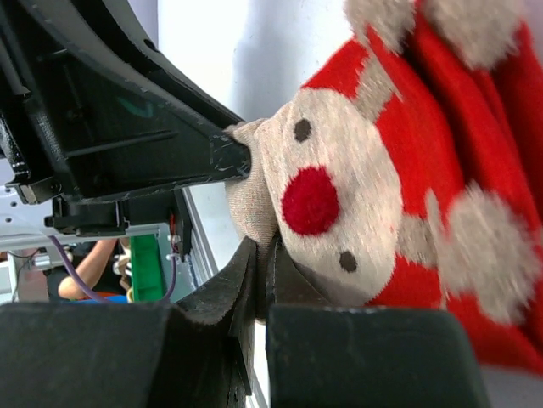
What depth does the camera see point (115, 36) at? 0.15 m
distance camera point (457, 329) 0.03 m
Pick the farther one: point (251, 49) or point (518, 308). point (251, 49)
